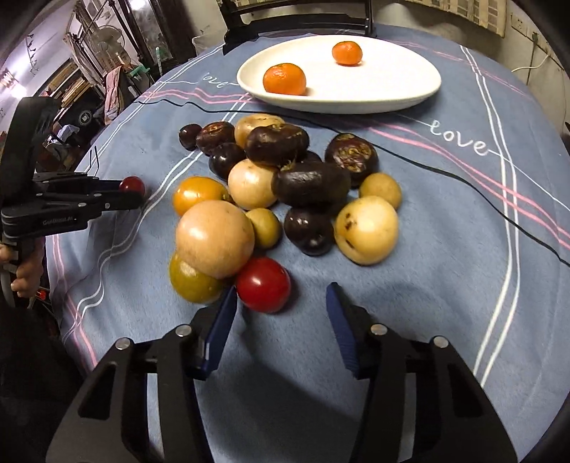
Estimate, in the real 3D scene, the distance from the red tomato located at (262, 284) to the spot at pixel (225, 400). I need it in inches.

3 inches.

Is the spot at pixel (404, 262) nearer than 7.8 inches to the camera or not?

Yes.

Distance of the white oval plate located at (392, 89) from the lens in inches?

7 inches.

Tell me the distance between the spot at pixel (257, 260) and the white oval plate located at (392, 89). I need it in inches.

9 inches.

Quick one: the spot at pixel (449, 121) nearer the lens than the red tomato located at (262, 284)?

No.

